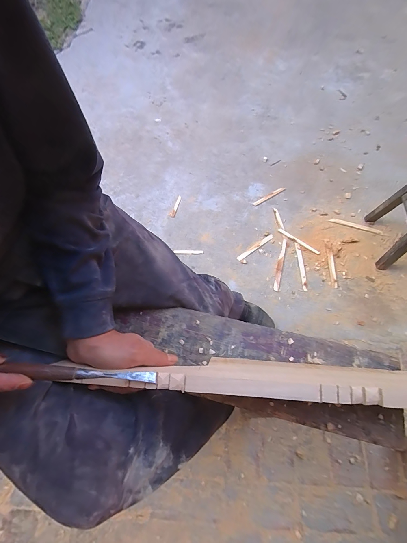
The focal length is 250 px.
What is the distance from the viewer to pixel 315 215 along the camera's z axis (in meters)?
1.287

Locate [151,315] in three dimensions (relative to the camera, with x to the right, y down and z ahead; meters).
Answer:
(-0.102, 0.085, 0.480)

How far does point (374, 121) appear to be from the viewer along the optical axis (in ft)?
5.906

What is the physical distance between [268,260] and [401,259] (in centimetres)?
67.1

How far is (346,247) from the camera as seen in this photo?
120.1 cm

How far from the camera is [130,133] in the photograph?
153.3cm

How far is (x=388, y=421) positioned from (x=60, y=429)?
0.493 metres

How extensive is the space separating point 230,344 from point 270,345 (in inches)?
2.91

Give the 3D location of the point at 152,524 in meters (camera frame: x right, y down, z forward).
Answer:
(-0.163, 0.801, 0.779)

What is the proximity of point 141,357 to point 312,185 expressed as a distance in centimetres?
136.4

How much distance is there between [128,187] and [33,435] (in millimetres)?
1252

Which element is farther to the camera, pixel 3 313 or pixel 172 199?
pixel 172 199

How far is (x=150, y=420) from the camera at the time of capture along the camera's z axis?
1.090 feet

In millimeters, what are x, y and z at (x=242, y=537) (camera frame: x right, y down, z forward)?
(123, 833, 772)

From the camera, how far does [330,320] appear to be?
1.046 metres

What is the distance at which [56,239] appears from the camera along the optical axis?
1.015 feet

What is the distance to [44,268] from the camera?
0.326 metres

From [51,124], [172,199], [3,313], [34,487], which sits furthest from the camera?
[172,199]

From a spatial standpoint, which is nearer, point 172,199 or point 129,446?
point 129,446

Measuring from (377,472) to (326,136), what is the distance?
5.769 feet

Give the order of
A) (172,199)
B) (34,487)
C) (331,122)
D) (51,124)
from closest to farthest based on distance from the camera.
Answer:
(51,124) < (34,487) < (172,199) < (331,122)

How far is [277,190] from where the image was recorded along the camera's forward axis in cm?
132.4

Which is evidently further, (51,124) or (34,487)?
(34,487)
